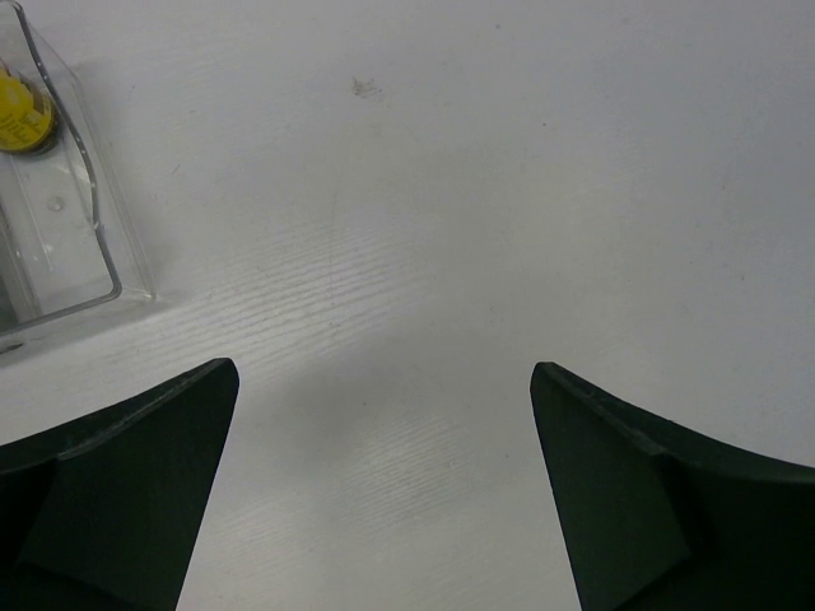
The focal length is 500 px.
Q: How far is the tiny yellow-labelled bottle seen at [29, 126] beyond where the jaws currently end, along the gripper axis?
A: roughly 17.1 cm
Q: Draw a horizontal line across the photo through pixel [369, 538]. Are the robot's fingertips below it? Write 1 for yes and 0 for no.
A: 0
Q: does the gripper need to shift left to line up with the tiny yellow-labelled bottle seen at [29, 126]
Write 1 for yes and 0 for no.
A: 1
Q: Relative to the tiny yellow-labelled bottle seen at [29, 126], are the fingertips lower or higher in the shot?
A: lower
